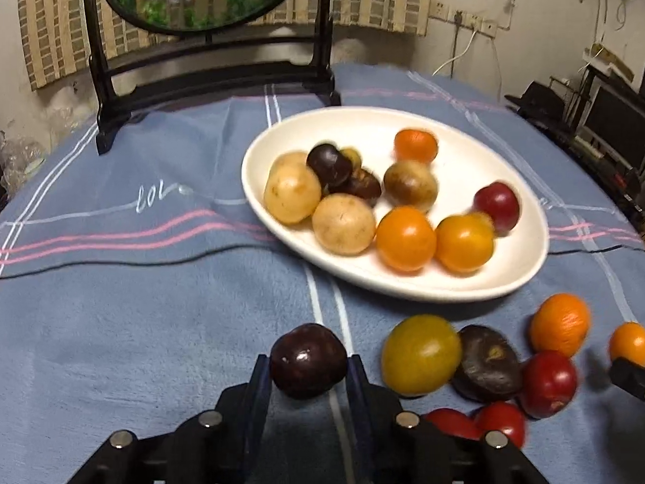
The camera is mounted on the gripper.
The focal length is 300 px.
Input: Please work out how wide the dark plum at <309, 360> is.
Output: 1.2 inches.
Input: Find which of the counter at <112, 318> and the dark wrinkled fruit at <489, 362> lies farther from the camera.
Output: The counter.
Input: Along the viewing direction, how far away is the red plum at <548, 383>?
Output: 4.4 inches.
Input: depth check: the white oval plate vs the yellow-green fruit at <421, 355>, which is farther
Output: The white oval plate.
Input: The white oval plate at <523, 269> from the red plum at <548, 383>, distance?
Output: 3.1 inches.
